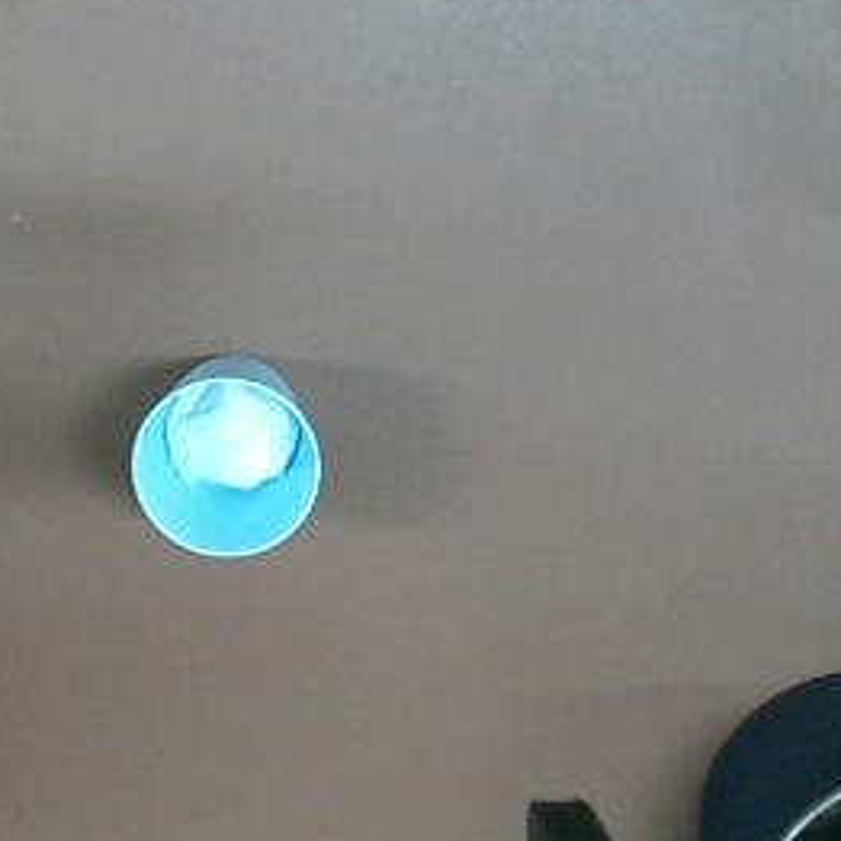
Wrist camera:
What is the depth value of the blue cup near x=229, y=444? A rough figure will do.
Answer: Roughly 22 inches
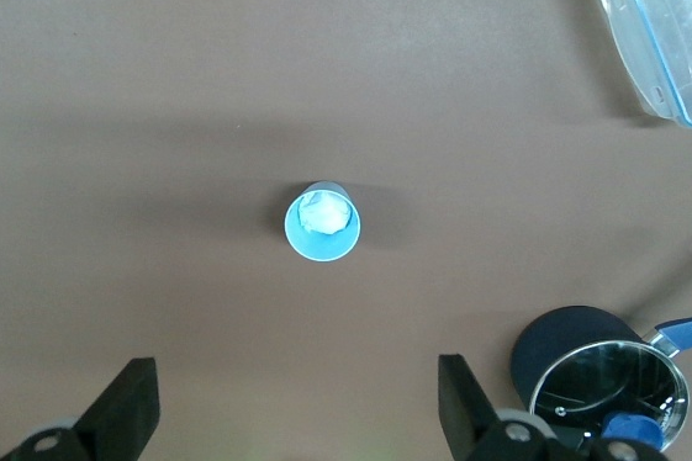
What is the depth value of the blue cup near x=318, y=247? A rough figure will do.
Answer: Roughly 21 inches
